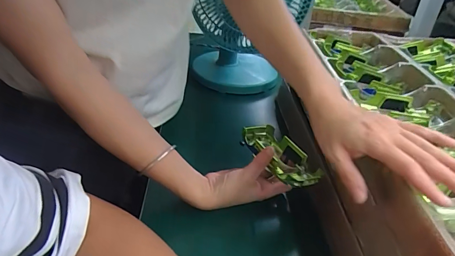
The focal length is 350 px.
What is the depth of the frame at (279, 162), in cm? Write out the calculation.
Edges: (245, 127), (310, 185)
Physical size ≈ 12.0 cm
Apparent size = √((310 - 245)² + (185 - 127)²) = 87 px
Distance = focal length · physical size / apparent size = 350 · 12.0 / 87 = 48.3 cm
